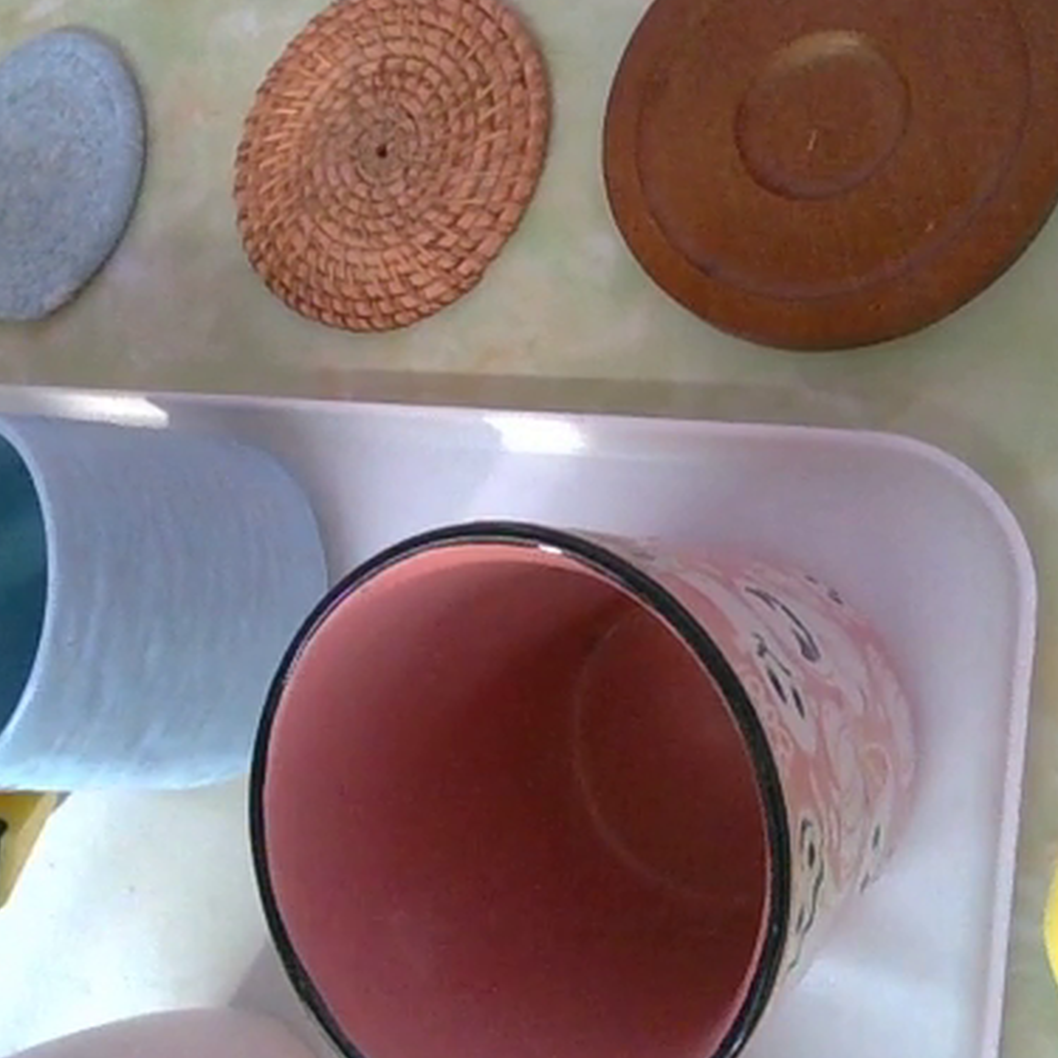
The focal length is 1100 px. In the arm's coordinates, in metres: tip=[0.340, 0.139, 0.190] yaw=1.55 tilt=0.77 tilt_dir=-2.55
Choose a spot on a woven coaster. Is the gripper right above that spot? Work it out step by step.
Woven coaster: at (396, 139)
Spot straight below the gripper: (886, 734)
Error right in the picture ≈ -0.121 m
Error up in the picture ≈ 0.168 m
Picture right, in the arm's axes = (cos(yaw), sin(yaw)) = (cos(1.55), sin(1.55)) = (0.021, 1.000)
Picture up, in the arm's axes = (-sin(yaw), cos(yaw)) = (-1.000, 0.021)
Move = error right × picture right + error up × picture up = -0.121 × (0.021, 1.000) + 0.168 × (-1.000, 0.021) = (-0.171, -0.117) m
New position = tip + move = (0.340, 0.139) + (-0.171, -0.117) = (0.169, 0.022) m
Distance to move = √((-0.171)² + (-0.117)²) = 0.207 m
Lined up (within 0.02 m)? 0.207 ≥ 0.02, so no
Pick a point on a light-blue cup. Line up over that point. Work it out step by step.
Light-blue cup: at (88, 596)
Spot straight below the gripper: (886, 734)
Error right in the picture ≈ -0.149 m
Error up in the picture ≈ 0.034 m
Picture right, in the arm's axes = (cos(yaw), sin(yaw)) = (cos(1.55), sin(1.55)) = (0.021, 1.000)
Picture up, in the arm's axes = (-sin(yaw), cos(yaw)) = (-1.000, 0.021)
Move = error right × picture right + error up × picture up = -0.149 × (0.021, 1.000) + 0.034 × (-1.000, 0.021) = (-0.037, -0.148) m
New position = tip + move = (0.340, 0.139) + (-0.037, -0.148) = (0.303, -0.009) m
Distance to move = √((-0.037)² + (-0.148)²) = 0.153 m
Lined up already (within 0.02 m)? 0.153 ≥ 0.02, so no
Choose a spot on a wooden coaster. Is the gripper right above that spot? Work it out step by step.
Wooden coaster: at (847, 105)
Spot straight below the gripper: (886, 734)
Error right in the picture ≈ 0.005 m (measured parallel to the ground, though from here the point appears left of the landing spot)
Error up in the picture ≈ 0.143 m
Picture right, in the arm's axes = (cos(yaw), sin(yaw)) = (cos(1.55), sin(1.55)) = (0.021, 1.000)
Picture up, in the arm's axes = (-sin(yaw), cos(yaw)) = (-1.000, 0.021)
Move = error right × picture right + error up × picture up = 0.005 × (0.021, 1.000) + 0.143 × (-1.000, 0.021) = (-0.143, 0.008) m
New position = tip + move = (0.340, 0.139) + (-0.143, 0.008) = (0.197, 0.147) m
Distance to move = √((-0.143)² + 0.008²) = 0.143 m
Lined up (within 0.02 m)? 0.143 ≥ 0.02, so no
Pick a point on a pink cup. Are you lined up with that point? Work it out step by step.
Pink cup: at (582, 780)
Spot straight below the gripper: (886, 734)
Error right in the picture ≈ -0.069 m
Error up in the picture ≈ -0.010 m
Picture right, in the arm's axes = (cos(yaw), sin(yaw)) = (cos(1.55), sin(1.55)) = (0.021, 1.000)
Picture up, in the arm's axes = (-sin(yaw), cos(yaw)) = (-1.000, 0.021)
Move = error right × picture right + error up × picture up = -0.069 × (0.021, 1.000) + (-0.010) × (-1.000, 0.021) = (0.009, -0.069) m
New position = tip + move = (0.340, 0.139) + (0.009, -0.069) = (0.349, 0.070) m
Distance to move = √(0.009² + (-0.069)²) = 0.070 m
Lined up (within 0.02 m)? 0.070 ≥ 0.02, so no
